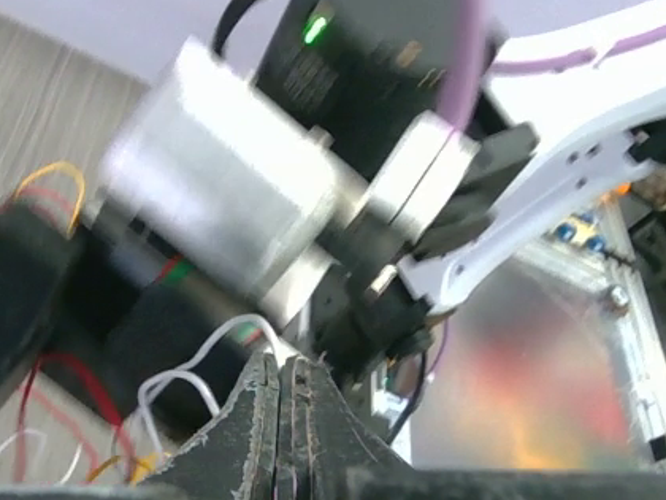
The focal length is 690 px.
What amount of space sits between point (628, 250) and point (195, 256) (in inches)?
43.15

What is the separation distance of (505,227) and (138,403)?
36.2 cm

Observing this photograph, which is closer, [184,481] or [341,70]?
[184,481]

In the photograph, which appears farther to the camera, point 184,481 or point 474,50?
point 474,50

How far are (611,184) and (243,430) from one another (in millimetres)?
441

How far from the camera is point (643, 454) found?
2.820 ft

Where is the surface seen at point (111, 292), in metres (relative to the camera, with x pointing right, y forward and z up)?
(-0.062, 0.187, -0.012)

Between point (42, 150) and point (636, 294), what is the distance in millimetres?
881

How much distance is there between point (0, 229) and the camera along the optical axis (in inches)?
6.36

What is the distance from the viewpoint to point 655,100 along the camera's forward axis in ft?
1.178

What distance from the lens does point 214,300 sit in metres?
0.182

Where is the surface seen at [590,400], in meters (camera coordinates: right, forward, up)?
(0.321, 0.861, -0.189)

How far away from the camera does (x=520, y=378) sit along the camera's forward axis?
0.814 metres

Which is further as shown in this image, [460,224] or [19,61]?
[19,61]

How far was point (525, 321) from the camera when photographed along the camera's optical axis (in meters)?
0.881

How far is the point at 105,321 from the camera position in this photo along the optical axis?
0.638 feet

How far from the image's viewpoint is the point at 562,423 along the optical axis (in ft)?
2.656

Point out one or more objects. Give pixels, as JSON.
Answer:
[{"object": "white cable", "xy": [210, 342]}]
